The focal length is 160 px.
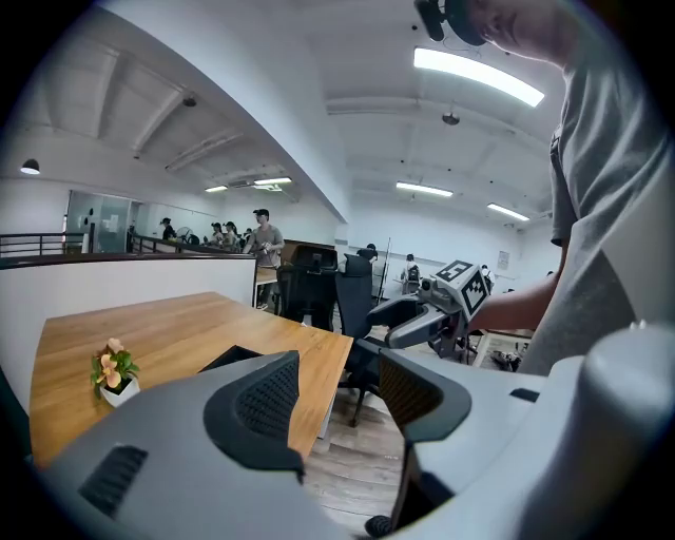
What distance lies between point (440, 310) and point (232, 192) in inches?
319.34

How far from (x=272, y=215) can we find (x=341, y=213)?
2.968 meters

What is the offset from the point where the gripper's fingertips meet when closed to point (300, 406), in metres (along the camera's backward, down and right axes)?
(-0.204, 0.282, -0.098)

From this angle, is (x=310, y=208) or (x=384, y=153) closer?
(x=384, y=153)

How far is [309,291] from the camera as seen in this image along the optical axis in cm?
118.0

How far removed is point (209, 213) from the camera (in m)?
5.725

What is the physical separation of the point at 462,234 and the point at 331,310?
483.9 cm

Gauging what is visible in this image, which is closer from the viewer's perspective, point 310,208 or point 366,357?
point 366,357

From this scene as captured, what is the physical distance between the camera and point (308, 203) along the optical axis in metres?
5.150

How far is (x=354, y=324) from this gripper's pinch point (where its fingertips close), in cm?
109.5

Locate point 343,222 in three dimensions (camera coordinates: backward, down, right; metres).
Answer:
(-4.679, -1.474, 0.201)

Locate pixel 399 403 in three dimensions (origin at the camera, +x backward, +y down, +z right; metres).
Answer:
(-0.068, 0.072, 0.034)

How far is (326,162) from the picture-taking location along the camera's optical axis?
8.098 ft

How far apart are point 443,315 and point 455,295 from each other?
36mm

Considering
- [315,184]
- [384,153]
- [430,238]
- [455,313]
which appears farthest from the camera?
[430,238]

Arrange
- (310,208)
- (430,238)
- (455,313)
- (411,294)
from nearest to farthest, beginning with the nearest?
(455,313), (411,294), (430,238), (310,208)

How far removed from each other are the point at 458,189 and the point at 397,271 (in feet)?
9.538

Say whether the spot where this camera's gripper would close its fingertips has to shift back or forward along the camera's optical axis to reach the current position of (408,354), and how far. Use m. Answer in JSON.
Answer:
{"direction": "back", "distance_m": 0.031}

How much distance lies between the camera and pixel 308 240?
16.984ft

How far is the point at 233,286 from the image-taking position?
3.867 feet

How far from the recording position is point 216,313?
26.82 inches

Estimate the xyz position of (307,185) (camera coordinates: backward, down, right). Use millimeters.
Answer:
(-2372, -1392, -475)

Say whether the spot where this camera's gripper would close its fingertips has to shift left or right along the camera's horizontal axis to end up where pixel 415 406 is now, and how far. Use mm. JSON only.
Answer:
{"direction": "right", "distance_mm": 29}

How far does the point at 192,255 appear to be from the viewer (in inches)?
31.79

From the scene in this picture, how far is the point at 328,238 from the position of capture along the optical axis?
16.507ft

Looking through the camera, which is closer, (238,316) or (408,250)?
(238,316)

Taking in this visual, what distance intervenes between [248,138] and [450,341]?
4.578 m
